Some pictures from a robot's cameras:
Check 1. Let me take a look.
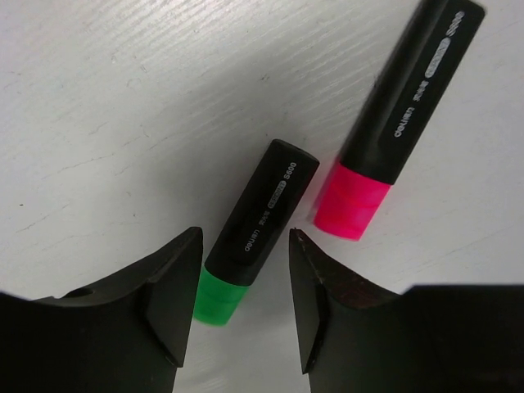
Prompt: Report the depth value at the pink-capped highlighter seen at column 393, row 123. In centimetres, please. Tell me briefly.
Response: It's roughly 12.9cm from the lens.

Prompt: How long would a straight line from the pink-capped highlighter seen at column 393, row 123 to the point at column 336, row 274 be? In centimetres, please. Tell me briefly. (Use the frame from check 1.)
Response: The distance is about 7.3cm.

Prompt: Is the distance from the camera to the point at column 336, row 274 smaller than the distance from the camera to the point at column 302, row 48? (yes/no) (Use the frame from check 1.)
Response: Yes.

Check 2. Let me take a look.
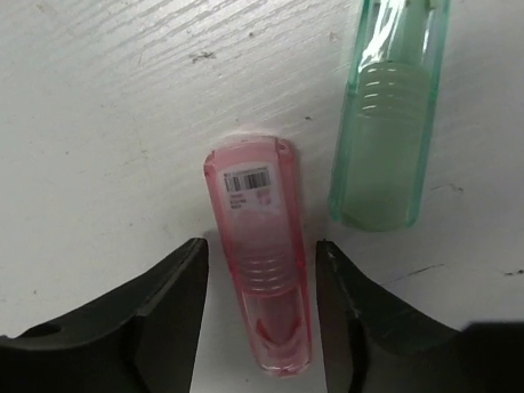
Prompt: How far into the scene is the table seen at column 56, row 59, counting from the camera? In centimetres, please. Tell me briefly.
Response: The depth is 14.1cm.

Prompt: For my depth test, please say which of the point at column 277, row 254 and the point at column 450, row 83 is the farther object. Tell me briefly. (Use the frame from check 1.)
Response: I'd go with the point at column 277, row 254.

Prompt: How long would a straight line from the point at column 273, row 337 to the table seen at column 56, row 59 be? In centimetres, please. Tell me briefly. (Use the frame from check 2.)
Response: I'd say 11.0cm.

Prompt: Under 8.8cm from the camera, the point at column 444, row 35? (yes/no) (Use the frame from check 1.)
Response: No.

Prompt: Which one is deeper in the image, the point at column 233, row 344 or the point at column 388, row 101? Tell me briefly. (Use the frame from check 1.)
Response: I think the point at column 233, row 344.

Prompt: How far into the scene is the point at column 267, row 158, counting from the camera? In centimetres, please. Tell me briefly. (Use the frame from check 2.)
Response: Maybe 12.4cm.

